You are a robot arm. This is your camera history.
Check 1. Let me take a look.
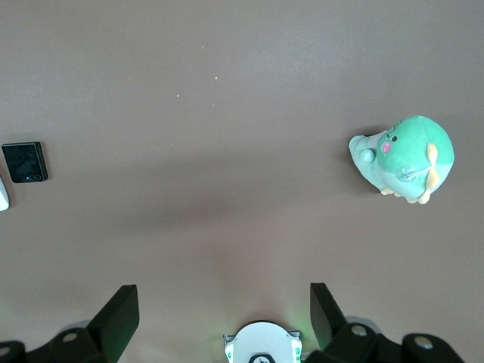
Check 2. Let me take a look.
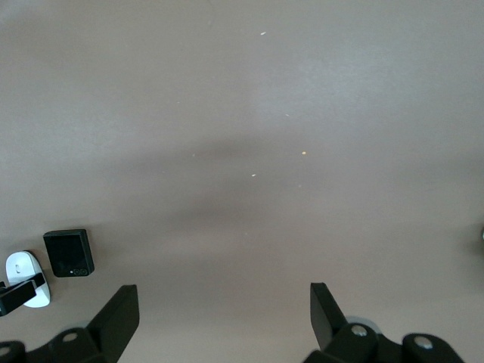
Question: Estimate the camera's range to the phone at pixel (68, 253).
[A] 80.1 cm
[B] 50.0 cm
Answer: B

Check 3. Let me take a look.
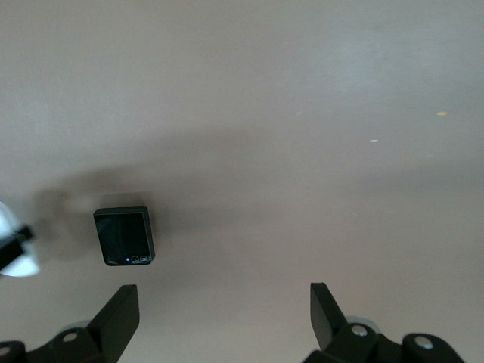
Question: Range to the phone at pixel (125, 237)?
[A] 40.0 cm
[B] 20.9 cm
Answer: A

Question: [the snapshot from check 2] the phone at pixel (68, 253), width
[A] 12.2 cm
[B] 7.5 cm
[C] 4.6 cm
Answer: B

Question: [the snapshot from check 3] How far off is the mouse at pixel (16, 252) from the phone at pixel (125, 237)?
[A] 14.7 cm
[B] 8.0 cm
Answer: A

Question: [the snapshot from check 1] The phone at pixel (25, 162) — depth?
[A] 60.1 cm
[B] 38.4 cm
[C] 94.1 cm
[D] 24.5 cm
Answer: A

